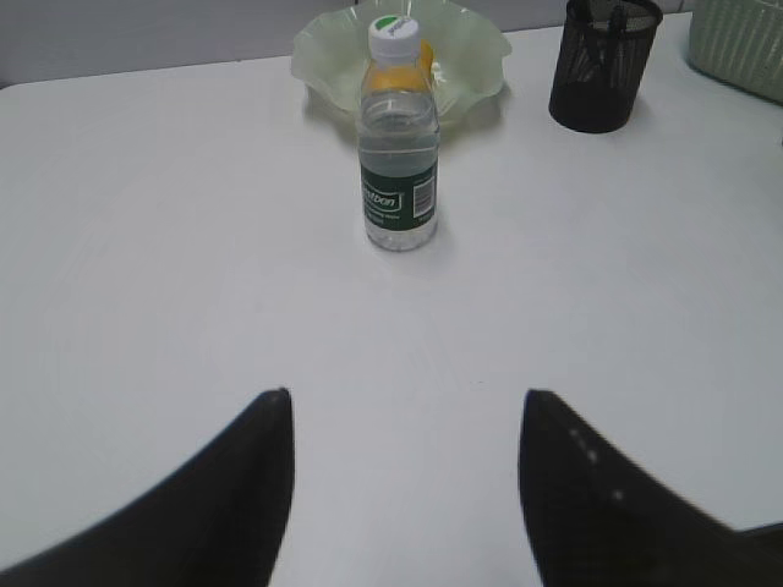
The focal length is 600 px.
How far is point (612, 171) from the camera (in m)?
0.540
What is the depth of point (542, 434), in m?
0.102
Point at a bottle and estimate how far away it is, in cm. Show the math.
Position in the image: (398, 184)
Edges: (357, 128), (438, 124)
Apparent span = √((438 - 357)² + (128 - 124)²) = 81 px
Actual span ≈ 5.5 cm
Depth = focal length × actual span / apparent span = 600 × 5.5 / 81 = 40.7 cm
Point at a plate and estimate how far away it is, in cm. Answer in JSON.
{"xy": [477, 55], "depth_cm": 61.1}
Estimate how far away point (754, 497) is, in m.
0.347
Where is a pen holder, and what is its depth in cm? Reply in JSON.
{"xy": [600, 73], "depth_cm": 53.8}
